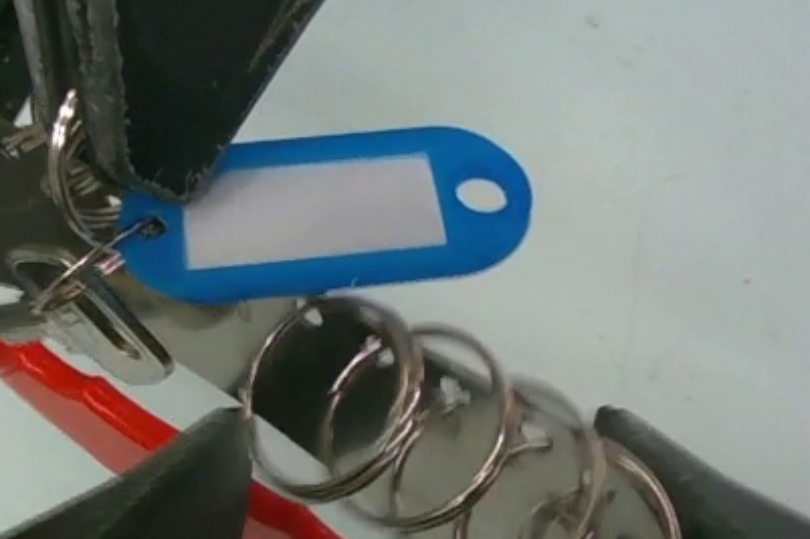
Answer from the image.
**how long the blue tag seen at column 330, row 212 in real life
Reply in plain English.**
The maximum extent of the blue tag seen at column 330, row 212 is roughly 0.045 m.

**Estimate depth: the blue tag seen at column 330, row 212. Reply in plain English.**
The depth of the blue tag seen at column 330, row 212 is 0.099 m.

